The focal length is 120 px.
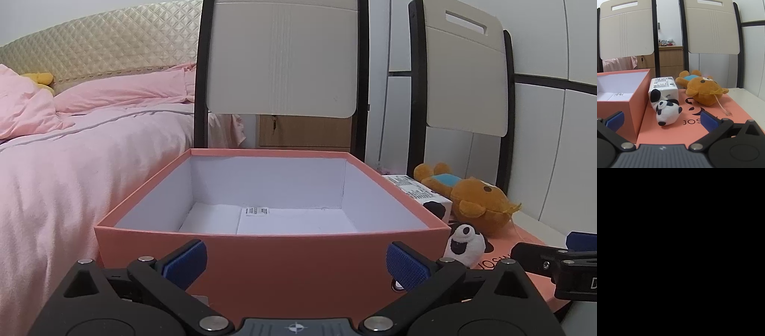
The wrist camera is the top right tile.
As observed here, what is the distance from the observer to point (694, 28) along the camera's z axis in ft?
1.659

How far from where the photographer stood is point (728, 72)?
31.68 inches

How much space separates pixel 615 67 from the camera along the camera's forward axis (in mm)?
746

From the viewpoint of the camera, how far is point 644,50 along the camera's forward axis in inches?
20.17

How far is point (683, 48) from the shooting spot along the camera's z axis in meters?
0.521

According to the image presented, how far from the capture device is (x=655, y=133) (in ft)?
0.778

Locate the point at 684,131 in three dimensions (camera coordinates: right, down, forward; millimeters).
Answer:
(10, 105, 251)

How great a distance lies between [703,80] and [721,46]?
0.967ft

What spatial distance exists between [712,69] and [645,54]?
0.759m

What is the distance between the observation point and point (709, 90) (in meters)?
0.328

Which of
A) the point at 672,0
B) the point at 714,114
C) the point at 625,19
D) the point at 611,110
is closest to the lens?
the point at 611,110

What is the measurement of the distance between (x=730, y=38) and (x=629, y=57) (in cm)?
95.2

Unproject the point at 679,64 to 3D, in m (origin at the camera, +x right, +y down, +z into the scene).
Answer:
(-0.010, -0.171, 1.015)

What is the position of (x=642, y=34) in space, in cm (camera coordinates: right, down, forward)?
(-17.1, -23.1, 49.3)

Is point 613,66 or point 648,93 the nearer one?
point 648,93

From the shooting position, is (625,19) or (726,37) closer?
(625,19)

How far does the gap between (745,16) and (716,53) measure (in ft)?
0.946

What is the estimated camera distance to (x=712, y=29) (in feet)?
1.702

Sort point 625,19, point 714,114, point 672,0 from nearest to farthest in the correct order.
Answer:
point 714,114
point 625,19
point 672,0

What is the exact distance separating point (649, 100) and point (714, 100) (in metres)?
0.212

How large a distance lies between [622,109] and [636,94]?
62 millimetres

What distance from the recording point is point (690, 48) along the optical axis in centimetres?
52.6

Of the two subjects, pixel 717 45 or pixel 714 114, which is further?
pixel 717 45
